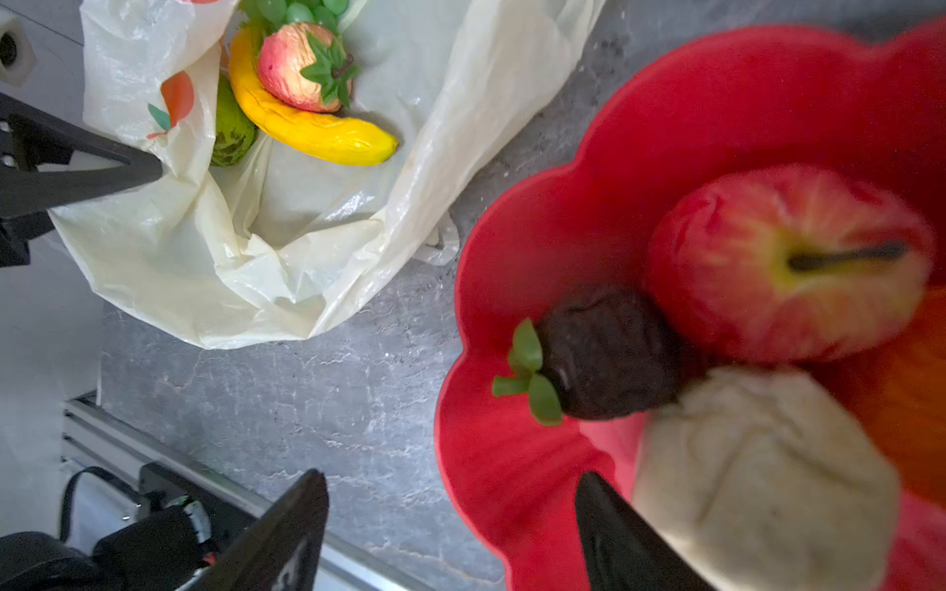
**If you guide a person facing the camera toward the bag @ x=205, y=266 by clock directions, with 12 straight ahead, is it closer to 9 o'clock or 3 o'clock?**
3 o'clock

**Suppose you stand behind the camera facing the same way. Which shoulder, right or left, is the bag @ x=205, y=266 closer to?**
left

